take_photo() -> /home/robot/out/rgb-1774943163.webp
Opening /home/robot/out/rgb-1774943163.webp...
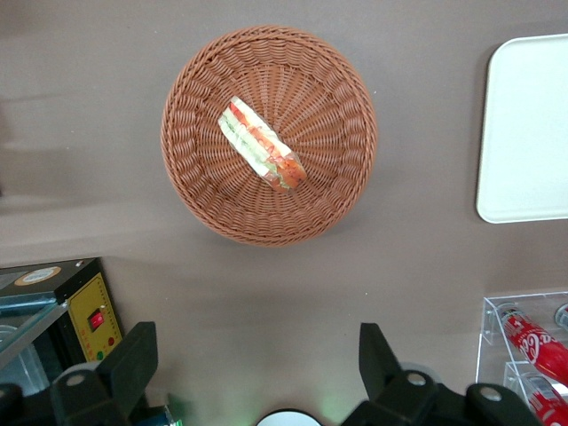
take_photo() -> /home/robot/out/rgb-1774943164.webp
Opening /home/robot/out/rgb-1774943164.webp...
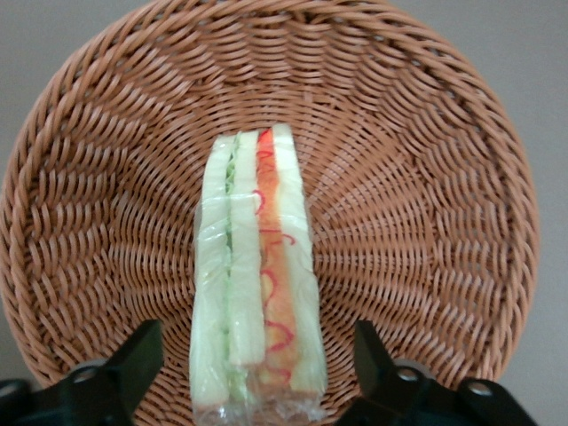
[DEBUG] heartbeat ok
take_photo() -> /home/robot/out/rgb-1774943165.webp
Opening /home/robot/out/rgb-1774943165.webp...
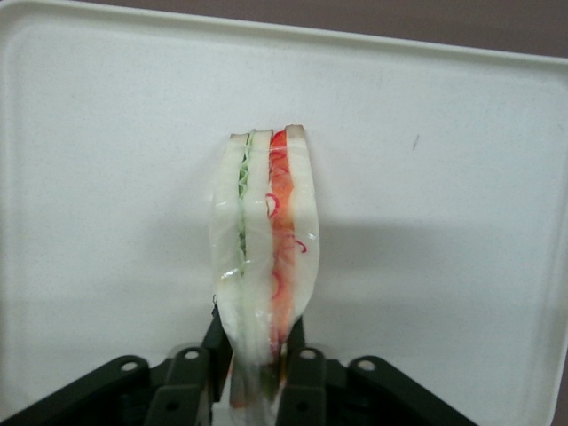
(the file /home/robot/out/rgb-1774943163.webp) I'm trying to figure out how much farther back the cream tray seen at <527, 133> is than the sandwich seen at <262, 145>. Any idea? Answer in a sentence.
The additional distance from the camera to the cream tray seen at <527, 133>, beyond the sandwich seen at <262, 145>, is 92 mm.
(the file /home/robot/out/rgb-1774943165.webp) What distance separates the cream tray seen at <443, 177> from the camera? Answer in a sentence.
Seen from the camera, the cream tray seen at <443, 177> lies at a depth of 220 mm.
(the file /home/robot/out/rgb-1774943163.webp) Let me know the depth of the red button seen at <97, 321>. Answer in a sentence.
The z-distance from the camera to the red button seen at <97, 321> is 551 mm.
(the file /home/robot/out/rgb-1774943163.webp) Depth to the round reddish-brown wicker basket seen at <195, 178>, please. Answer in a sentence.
From the lens, the round reddish-brown wicker basket seen at <195, 178> is about 510 mm away.
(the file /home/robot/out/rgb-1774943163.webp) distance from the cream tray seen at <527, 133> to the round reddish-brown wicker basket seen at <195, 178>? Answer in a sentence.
The segment joining the cream tray seen at <527, 133> and the round reddish-brown wicker basket seen at <195, 178> has a length of 495 mm.
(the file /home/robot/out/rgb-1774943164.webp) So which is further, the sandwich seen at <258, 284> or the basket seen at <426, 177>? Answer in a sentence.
Of the sandwich seen at <258, 284> and the basket seen at <426, 177>, the camera is farther from the basket.
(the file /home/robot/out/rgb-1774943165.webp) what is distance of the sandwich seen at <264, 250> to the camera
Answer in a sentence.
Seen from the camera, the sandwich seen at <264, 250> lies at a depth of 145 mm.
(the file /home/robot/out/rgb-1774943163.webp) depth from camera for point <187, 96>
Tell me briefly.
The range from the camera to point <187, 96> is 463 mm.
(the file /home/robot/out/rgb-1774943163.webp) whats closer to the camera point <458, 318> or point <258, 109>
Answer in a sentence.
Between point <258, 109> and point <458, 318>, the nearer to the camera turns out to be point <258, 109>.
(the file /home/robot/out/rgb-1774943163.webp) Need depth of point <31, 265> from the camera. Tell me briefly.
The depth of point <31, 265> is 576 mm.
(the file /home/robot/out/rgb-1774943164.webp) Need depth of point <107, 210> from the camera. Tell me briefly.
The camera's distance to point <107, 210> comes out to 224 mm.
